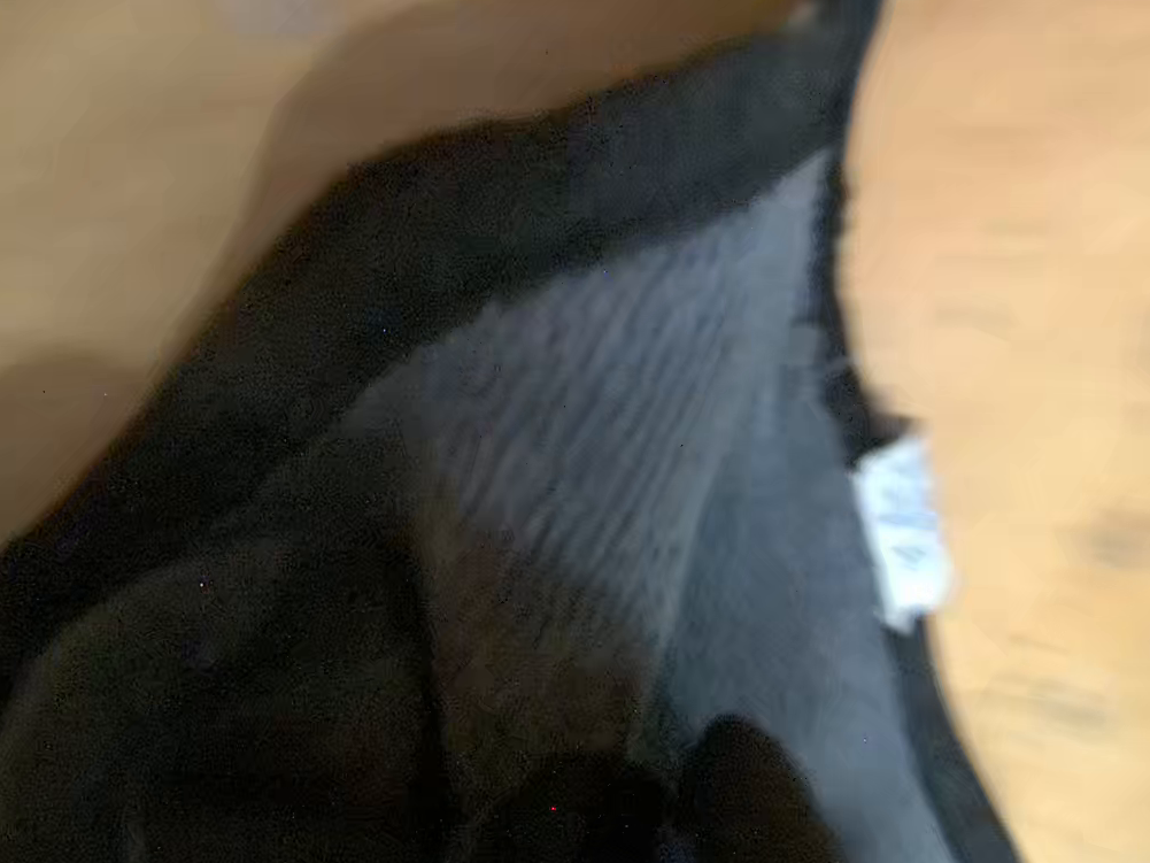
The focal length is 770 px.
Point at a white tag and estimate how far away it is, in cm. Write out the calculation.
Location: (901, 522)
Endpoints: (885, 446), (922, 615)
Span in pixels = √((922 - 885)² + (615 - 446)²) = 173 px
True span ≈ 2.4 cm
Distance from the camera = focal length × true span / span in pixels = 770 × 2.4 / 173 = 10.7 cm
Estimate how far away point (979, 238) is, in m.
0.10
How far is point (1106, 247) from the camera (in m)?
0.10
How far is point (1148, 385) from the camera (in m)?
0.11
